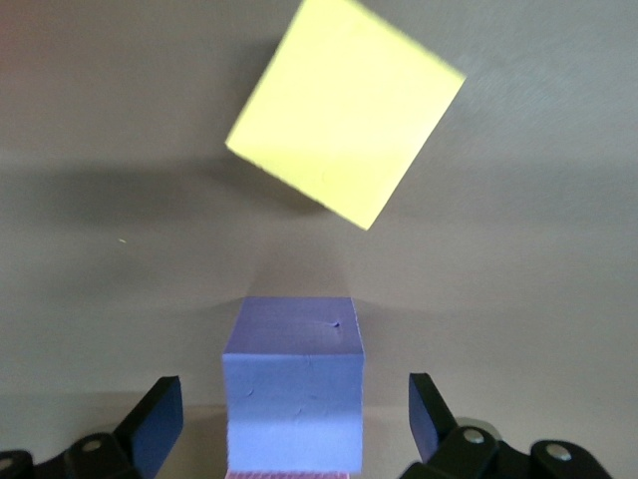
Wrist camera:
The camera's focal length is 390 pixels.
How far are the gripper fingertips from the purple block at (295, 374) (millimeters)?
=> 5
